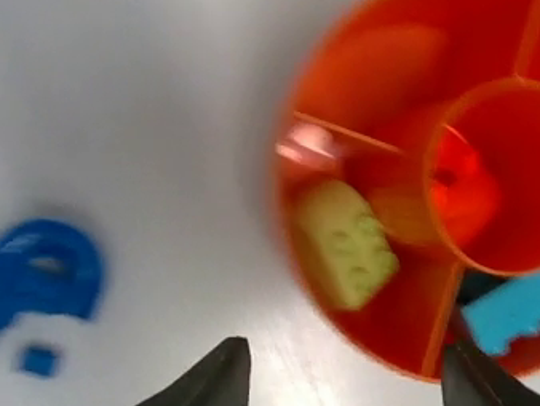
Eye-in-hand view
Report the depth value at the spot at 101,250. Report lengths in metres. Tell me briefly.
From the viewpoint of this photo, the spot at 101,250 is 0.293m away.
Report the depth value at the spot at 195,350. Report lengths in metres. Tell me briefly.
From the viewpoint of this photo, the spot at 195,350 is 0.297m away.
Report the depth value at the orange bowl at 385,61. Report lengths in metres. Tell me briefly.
From the viewpoint of this photo, the orange bowl at 385,61 is 0.280m away.
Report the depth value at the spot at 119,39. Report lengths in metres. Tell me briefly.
From the viewpoint of this photo, the spot at 119,39 is 0.295m away.
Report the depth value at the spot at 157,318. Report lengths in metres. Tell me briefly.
From the viewpoint of this photo, the spot at 157,318 is 0.296m away.
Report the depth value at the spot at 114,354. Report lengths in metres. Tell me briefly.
From the viewpoint of this photo, the spot at 114,354 is 0.293m away.
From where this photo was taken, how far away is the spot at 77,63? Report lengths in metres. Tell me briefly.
The spot at 77,63 is at a depth of 0.292m.
